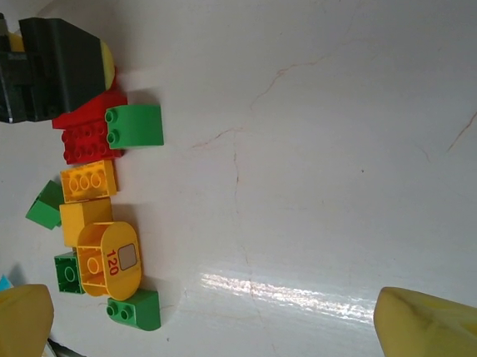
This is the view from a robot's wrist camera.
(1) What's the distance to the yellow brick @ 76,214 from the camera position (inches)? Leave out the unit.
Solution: 11.0
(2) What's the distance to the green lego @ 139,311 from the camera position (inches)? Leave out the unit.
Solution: 10.1
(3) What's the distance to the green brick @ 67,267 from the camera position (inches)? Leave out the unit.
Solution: 10.9
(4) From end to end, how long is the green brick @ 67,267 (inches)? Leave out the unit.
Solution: 1.3
